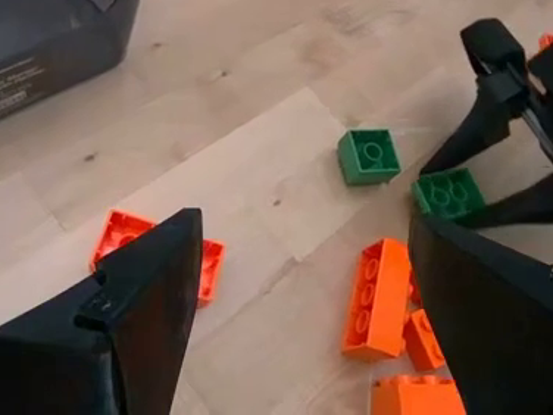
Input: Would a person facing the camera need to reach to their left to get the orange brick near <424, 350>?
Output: Yes.
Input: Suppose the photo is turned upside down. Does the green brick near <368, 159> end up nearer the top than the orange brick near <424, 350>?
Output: No.
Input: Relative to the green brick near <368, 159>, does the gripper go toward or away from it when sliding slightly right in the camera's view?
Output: Toward.
